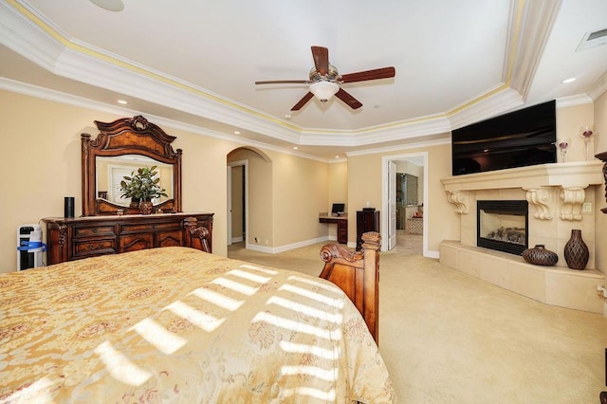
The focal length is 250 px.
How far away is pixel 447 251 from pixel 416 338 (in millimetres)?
2752

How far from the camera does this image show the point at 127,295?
1.13 m

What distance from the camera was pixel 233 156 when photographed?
655 centimetres

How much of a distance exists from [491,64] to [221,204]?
167 inches

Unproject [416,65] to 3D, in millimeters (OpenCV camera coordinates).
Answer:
(1283, -1541, 2875)

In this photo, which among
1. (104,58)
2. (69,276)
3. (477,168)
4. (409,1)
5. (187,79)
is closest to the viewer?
(69,276)

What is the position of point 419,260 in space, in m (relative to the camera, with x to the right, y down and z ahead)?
(2.25, 1.13, 4.91)

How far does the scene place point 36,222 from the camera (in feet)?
8.95

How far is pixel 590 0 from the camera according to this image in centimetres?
160

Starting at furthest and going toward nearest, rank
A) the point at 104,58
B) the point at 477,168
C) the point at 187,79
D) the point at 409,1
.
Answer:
the point at 477,168 > the point at 187,79 > the point at 104,58 > the point at 409,1

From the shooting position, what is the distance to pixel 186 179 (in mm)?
4023

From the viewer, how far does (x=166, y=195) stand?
371 cm

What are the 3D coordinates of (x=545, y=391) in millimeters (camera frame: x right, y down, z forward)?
(1557, 1216, 1632)

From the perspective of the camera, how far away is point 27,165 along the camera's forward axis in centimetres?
267

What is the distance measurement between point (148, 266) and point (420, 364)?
204 cm

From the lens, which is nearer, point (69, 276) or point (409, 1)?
point (69, 276)

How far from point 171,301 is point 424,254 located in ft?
17.1

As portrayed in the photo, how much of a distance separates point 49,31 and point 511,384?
4563 mm

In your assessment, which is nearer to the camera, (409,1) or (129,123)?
(409,1)

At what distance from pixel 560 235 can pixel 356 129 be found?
3.60 meters

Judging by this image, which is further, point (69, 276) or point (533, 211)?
point (533, 211)

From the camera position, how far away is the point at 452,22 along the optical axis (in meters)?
2.17

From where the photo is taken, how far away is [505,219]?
157 inches
